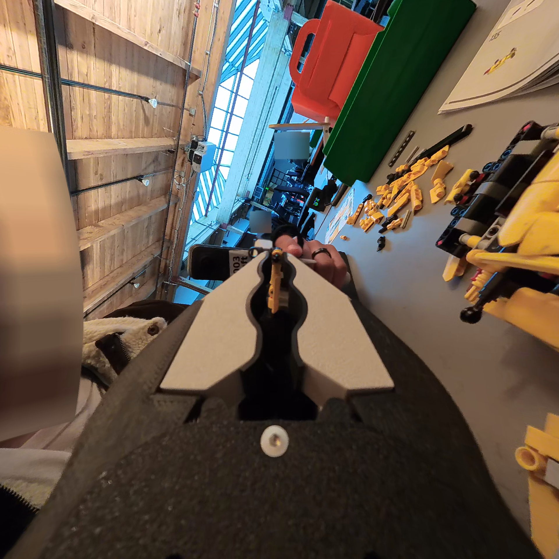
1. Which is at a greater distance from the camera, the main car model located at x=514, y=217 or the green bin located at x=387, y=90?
green bin
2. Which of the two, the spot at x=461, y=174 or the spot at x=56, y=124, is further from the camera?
spot at x=56, y=124
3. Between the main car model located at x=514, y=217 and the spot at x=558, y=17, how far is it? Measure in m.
0.251
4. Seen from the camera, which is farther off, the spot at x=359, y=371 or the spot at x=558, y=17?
spot at x=558, y=17
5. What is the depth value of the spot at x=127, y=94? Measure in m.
3.251
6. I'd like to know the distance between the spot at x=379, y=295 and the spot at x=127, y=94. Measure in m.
4.532
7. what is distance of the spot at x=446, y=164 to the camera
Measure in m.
0.236
